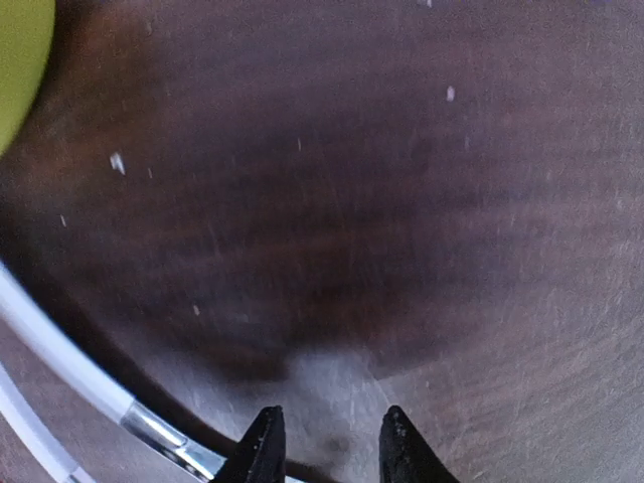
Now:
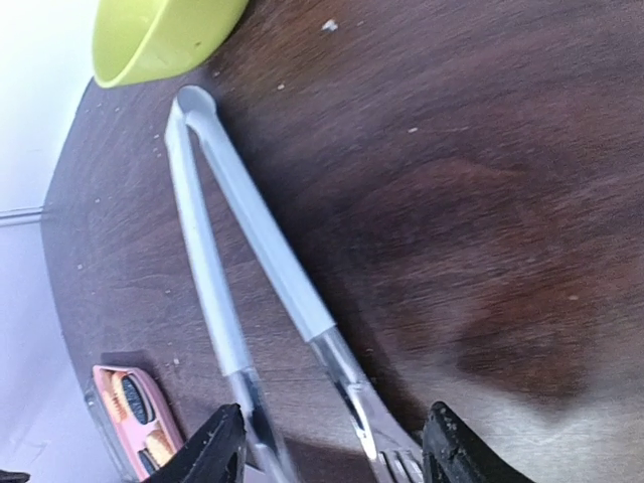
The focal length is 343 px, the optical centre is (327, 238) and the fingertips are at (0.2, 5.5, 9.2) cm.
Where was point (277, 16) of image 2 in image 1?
[63, 126]
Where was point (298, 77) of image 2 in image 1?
[82, 219]
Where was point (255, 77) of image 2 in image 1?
[36, 197]
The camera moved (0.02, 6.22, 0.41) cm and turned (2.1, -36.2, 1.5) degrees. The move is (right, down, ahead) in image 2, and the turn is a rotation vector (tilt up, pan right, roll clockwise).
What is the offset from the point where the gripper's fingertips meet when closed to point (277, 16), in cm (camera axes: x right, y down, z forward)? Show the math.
Same point in image 1: (63, 126)
Lens distortion: too large to triangulate
Depth by eye ~ 12.7 cm
Right of the camera ~ -2.2 cm
Down from the camera ~ -9.7 cm
From the fingertips = (right, down, depth) - fingertips = (-2.2, -9.7, 12.7) - (0.2, 5.5, 9.2) = (-2.4, -15.2, 3.5) cm
Is that point where the fingertips would close? no
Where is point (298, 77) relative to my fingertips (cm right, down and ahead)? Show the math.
Same point in image 1: (82, 219)
Lens distortion: large, but it has little effect on this depth
With the camera's turn undone = (82, 219) rotated by (-2.1, 36.2, -1.5) degrees = (331, 237)
Disparity in y = 237 - 77 = 160 px
Pixels from centre = 237 - 238 = -1 px
Depth = (focal length * move down - pixels from centre * move ahead) / disparity = (343 * 6.22 - (-1) * 0.41) / 160 = (2133.46 - (-0.41)) / 160 = 2133.87 / 160 = 13.3 cm
Right of the camera ~ -1.2 cm
Down from the camera ~ -6.8 cm
From the fingertips = (right, down, depth) - fingertips = (-1.2, -6.8, 13.3) - (0.2, 5.5, 9.2) = (-1.4, -12.3, 4.1) cm
Is that point where the fingertips would close? no
